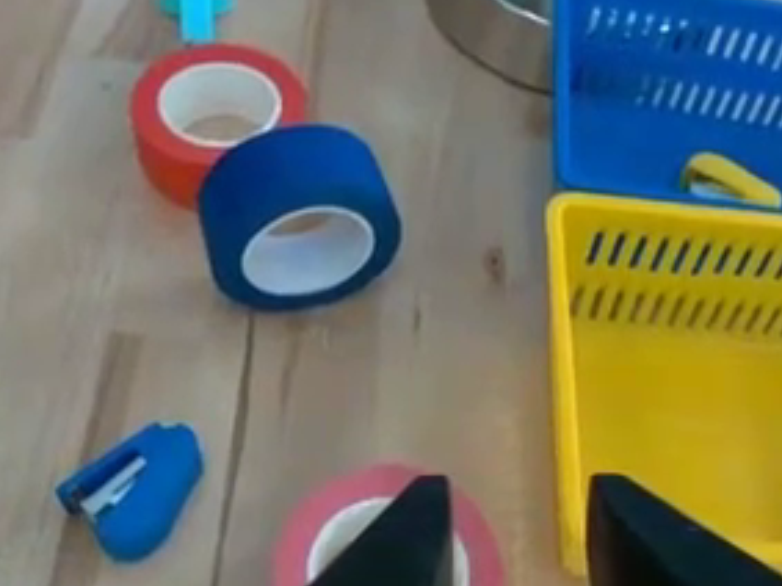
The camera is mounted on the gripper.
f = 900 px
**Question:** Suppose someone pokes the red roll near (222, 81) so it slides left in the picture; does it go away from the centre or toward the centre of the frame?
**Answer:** Away from the centre

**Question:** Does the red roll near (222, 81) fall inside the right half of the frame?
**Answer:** No

